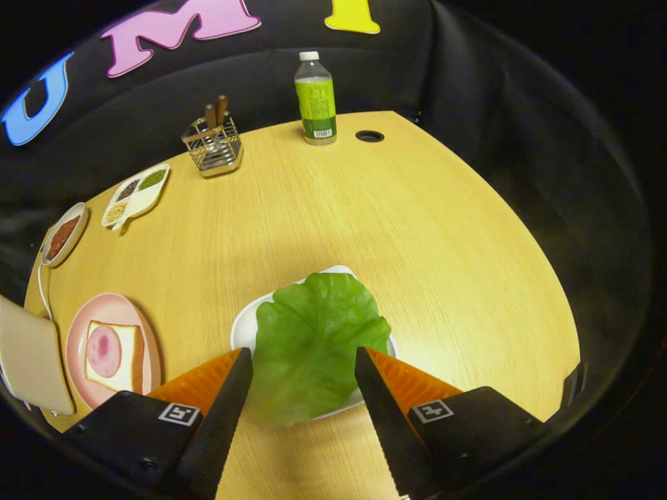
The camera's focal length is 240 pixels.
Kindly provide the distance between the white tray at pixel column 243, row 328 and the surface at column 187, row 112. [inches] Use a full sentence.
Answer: From the white tray at pixel column 243, row 328 to the surface at column 187, row 112 it is 22.5 inches.
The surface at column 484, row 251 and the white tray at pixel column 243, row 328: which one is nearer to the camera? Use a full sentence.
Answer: Of the surface at column 484, row 251 and the white tray at pixel column 243, row 328, the lower depth value goes to the white tray at pixel column 243, row 328.
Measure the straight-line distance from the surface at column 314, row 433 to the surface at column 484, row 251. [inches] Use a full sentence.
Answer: As the crow flies, the surface at column 314, row 433 to the surface at column 484, row 251 is 12.1 inches.
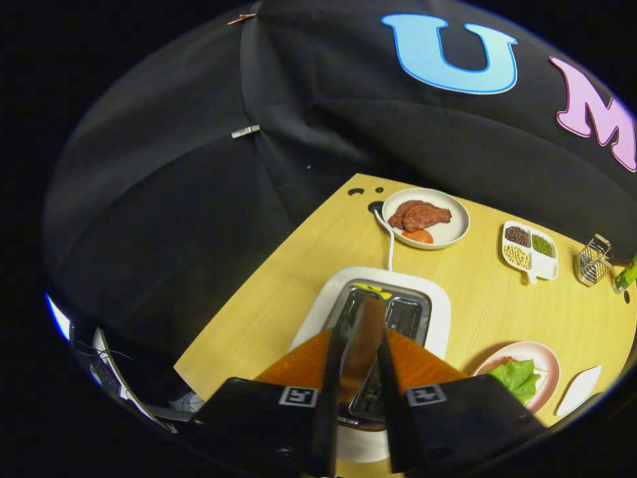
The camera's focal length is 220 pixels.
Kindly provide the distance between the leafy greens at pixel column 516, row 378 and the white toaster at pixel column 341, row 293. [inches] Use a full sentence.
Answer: From the leafy greens at pixel column 516, row 378 to the white toaster at pixel column 341, row 293 it is 12.4 inches.
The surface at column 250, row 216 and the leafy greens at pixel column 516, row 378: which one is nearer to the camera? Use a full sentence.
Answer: Of the surface at column 250, row 216 and the leafy greens at pixel column 516, row 378, the lower depth value goes to the leafy greens at pixel column 516, row 378.
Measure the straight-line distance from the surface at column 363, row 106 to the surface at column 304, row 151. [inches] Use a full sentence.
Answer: As the crow flies, the surface at column 363, row 106 to the surface at column 304, row 151 is 11.0 inches.
